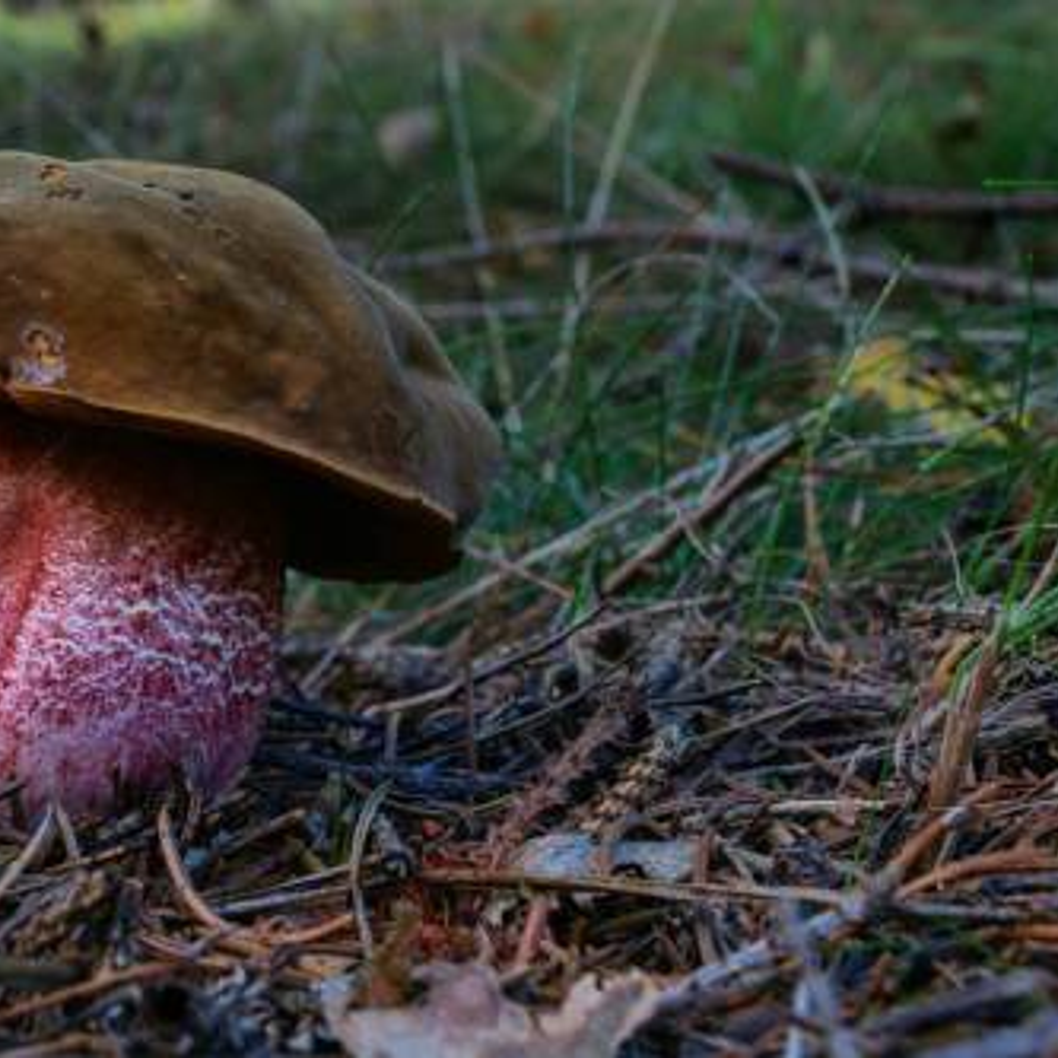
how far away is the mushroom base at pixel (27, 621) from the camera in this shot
14 inches.
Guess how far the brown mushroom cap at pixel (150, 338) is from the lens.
13 inches.
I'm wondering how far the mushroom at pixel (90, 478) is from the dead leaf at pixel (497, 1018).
4 inches.
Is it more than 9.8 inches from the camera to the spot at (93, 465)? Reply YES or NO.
YES.
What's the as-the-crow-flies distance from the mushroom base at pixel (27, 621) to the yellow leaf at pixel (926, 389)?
8 inches.
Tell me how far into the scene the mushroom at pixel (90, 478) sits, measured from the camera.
14 inches.
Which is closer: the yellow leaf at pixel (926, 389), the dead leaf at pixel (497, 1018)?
The dead leaf.
